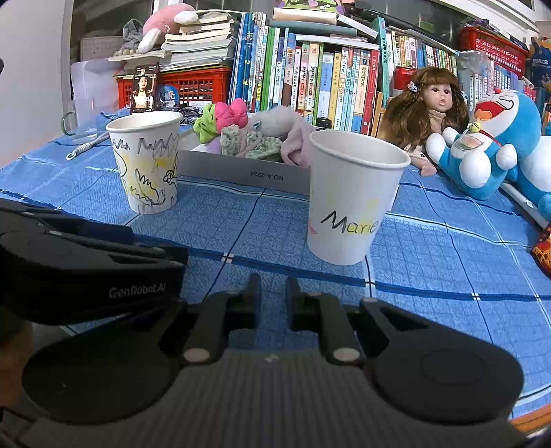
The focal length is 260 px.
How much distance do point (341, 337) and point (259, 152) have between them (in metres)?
0.261

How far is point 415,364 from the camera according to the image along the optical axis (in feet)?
0.155

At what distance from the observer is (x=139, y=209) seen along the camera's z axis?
233 millimetres

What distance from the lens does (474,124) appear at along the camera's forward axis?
0.319 m

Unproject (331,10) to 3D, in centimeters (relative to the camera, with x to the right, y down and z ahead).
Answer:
(15.4, -54.8, 49.1)

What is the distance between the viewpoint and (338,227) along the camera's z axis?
17.7cm

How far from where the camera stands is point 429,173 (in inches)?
16.00

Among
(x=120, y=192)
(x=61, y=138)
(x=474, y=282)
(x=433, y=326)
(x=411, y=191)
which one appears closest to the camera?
(x=433, y=326)

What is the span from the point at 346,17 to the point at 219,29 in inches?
12.37

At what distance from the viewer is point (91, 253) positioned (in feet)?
0.258

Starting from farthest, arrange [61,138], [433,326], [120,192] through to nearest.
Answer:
[61,138] > [120,192] > [433,326]

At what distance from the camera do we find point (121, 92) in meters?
0.622

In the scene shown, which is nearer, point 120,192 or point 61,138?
point 120,192

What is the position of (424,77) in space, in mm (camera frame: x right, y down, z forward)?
(308, -289, 394)

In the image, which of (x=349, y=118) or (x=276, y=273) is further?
(x=349, y=118)

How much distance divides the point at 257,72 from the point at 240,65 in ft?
0.153

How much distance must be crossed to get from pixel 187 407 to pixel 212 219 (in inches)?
7.98

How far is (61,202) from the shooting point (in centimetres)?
23.2

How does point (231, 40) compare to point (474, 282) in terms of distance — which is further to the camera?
point (231, 40)

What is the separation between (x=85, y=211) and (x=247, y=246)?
18.8 centimetres

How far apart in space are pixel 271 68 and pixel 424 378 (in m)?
0.662

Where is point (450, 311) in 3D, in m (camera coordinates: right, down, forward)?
(0.139, 0.071, 0.156)

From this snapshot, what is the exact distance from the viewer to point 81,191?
0.258m
